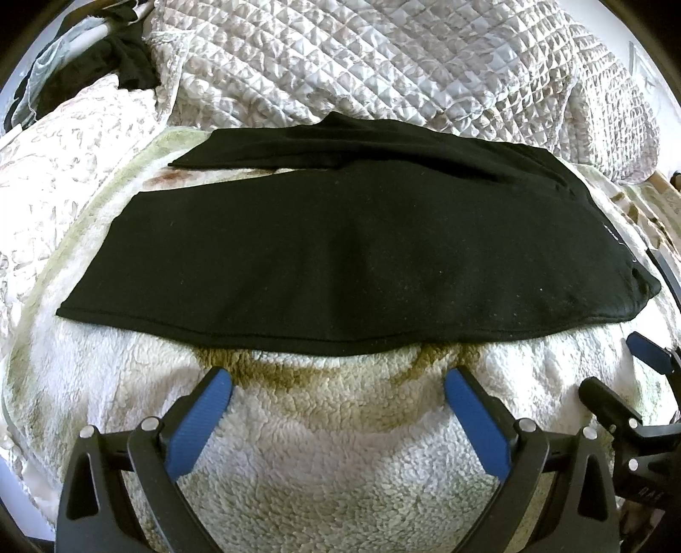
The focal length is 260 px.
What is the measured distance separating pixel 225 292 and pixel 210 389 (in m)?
0.058

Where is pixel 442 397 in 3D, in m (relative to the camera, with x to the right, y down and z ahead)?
(0.045, 0.045, 0.099)

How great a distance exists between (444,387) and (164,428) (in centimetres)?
10.9

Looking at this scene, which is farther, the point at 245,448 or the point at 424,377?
the point at 424,377

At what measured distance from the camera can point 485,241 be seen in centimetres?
15.6

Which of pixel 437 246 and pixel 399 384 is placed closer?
pixel 399 384

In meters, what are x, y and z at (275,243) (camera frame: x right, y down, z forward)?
(-0.037, -0.030, 0.155)

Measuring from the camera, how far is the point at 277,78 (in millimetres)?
303

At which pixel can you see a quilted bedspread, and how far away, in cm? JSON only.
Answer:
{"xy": [383, 72], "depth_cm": 30.9}

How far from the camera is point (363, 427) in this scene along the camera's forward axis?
9.3cm

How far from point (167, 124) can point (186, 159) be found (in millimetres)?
172

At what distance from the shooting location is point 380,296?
0.126 meters

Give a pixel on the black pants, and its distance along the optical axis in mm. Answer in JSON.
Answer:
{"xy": [341, 255], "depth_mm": 146}

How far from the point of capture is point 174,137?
11.52 inches

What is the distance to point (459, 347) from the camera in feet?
0.371

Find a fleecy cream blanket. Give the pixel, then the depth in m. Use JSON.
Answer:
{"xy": [341, 468], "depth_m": 0.082}

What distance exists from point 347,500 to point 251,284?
0.368ft

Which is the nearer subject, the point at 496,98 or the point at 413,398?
the point at 413,398

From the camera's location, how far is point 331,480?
0.078 m

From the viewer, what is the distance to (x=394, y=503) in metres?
0.072
